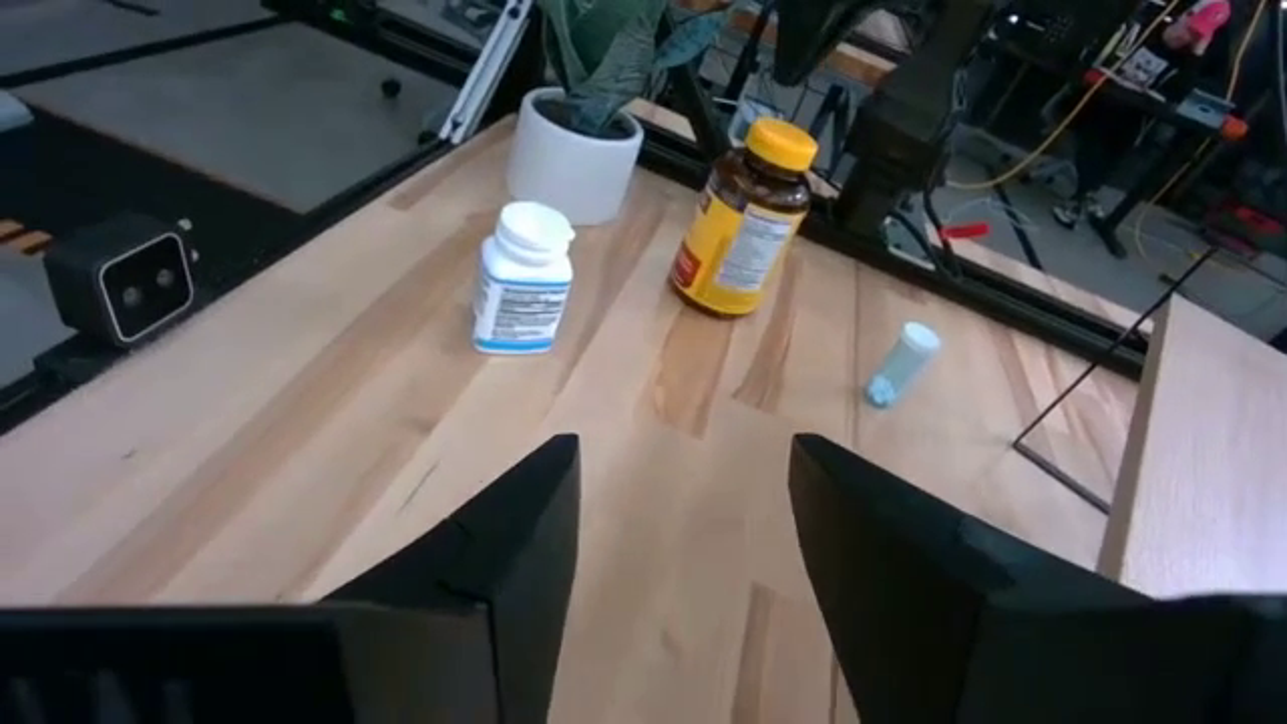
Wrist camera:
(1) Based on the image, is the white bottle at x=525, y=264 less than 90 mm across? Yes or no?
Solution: yes
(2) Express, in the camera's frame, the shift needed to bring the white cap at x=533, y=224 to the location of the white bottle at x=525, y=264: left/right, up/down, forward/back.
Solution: left 4 mm, down 22 mm, back 1 mm
